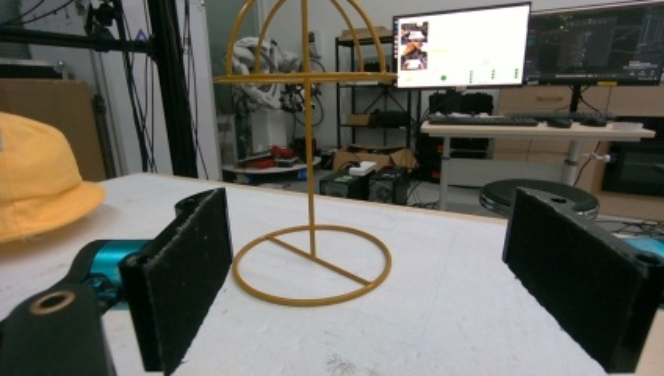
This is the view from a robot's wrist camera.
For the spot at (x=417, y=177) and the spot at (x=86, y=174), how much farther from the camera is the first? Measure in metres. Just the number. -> 1.18
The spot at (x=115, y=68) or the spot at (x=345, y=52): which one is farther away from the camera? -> spot at (x=345, y=52)
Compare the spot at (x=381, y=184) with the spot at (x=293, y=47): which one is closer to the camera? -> spot at (x=381, y=184)
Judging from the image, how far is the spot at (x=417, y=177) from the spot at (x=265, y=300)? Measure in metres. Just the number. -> 2.75
